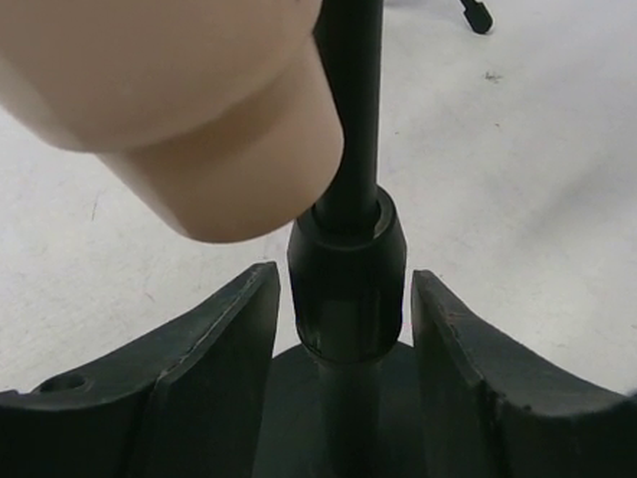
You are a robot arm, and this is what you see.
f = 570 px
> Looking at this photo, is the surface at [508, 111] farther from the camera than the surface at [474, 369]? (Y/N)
Y.
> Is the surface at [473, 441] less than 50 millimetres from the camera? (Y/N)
N.
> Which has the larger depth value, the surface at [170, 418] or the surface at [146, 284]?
The surface at [146, 284].
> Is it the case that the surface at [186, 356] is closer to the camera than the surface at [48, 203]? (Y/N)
Y.
